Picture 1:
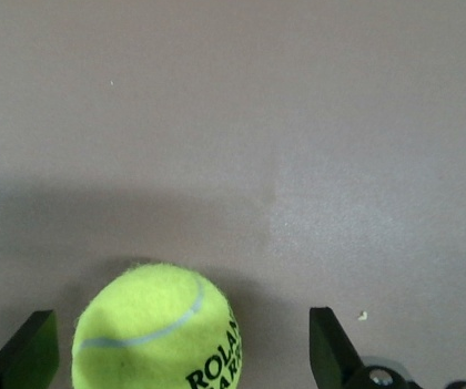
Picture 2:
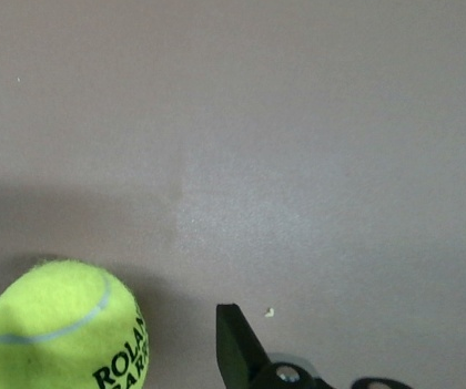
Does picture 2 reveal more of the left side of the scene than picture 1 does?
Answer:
no
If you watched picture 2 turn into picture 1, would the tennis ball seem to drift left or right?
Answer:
right
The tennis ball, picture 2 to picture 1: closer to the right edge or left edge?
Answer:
right edge
